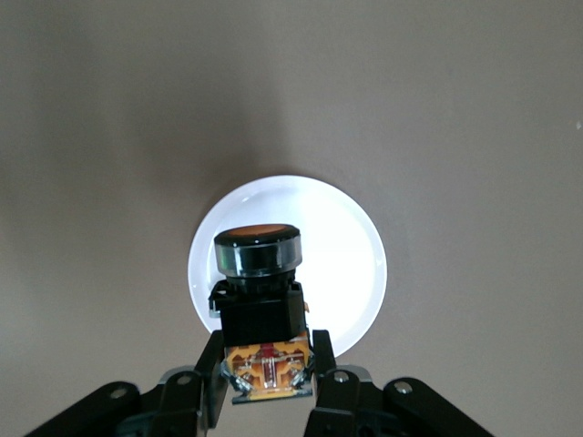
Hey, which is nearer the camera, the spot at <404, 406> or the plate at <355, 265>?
The spot at <404, 406>
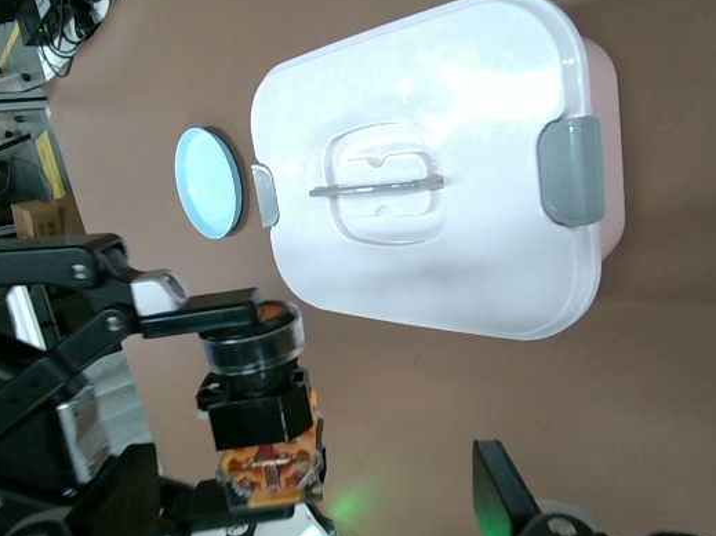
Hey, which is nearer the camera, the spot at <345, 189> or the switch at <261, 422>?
The switch at <261, 422>
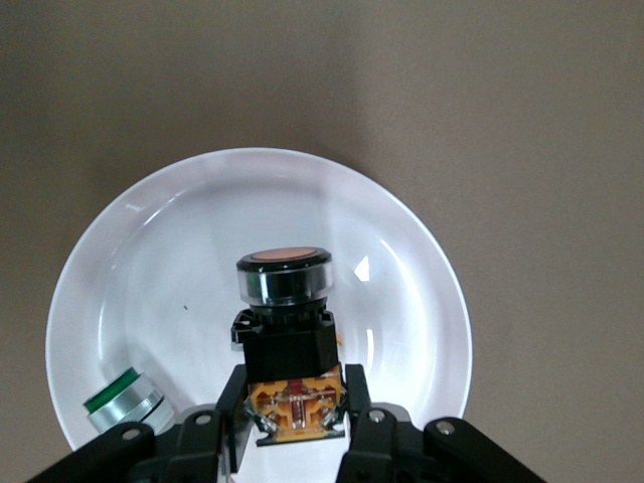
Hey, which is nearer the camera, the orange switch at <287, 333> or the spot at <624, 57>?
The orange switch at <287, 333>
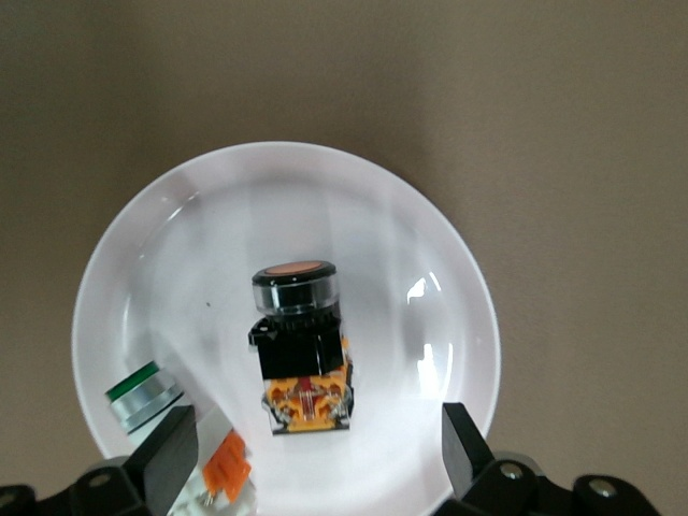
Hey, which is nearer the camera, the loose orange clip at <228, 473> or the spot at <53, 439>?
The loose orange clip at <228, 473>
